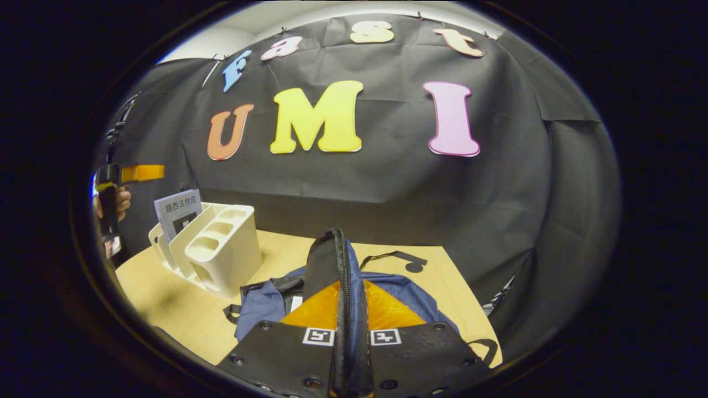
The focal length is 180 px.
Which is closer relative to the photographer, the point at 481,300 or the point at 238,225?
the point at 238,225

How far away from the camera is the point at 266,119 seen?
572 millimetres

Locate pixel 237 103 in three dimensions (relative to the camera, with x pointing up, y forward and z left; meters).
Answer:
(0.588, 0.555, 0.524)

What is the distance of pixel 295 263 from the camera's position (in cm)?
50.7

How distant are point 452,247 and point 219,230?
0.746m

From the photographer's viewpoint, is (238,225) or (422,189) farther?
(422,189)

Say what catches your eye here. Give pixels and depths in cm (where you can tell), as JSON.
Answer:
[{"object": "grey book", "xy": [178, 213]}, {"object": "cream bookshelf", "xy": [221, 254], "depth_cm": 28.7}, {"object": "black bag strap", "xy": [410, 258], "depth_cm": 55.2}, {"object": "blue schoolbag", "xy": [265, 309], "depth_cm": 27.8}, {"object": "wooden table", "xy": [431, 287], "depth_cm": 41.1}]

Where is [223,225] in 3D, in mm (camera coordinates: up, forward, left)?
(-28, 380, 322)

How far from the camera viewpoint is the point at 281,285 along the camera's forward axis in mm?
336

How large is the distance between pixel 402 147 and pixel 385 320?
20.39 inches

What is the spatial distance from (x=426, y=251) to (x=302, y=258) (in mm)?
417

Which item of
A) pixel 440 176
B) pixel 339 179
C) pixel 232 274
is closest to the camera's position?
pixel 232 274

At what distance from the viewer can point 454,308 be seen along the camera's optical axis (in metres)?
0.323

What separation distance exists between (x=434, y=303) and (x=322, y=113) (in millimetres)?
673

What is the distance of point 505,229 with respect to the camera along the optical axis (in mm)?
470

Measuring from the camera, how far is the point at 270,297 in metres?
0.309

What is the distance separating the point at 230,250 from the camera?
12.63 inches

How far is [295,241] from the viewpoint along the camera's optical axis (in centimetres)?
64.4
